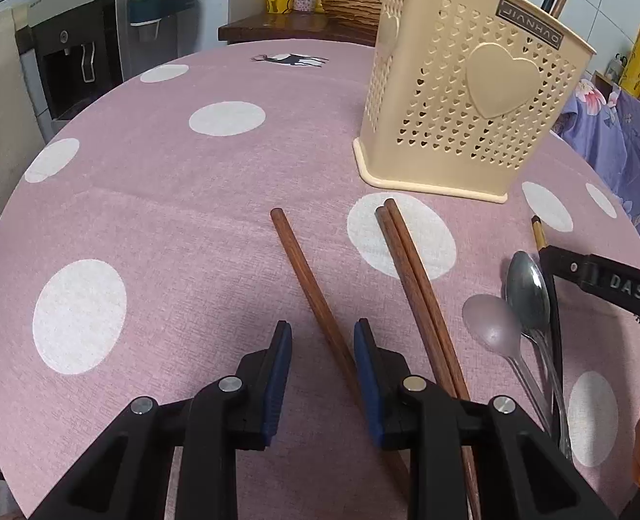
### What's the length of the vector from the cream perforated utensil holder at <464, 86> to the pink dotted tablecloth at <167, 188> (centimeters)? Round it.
About 20 centimeters

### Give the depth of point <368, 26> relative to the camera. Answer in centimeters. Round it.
About 53 centimeters

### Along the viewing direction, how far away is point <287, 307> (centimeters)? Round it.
About 14 centimeters

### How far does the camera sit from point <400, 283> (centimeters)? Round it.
About 16 centimeters

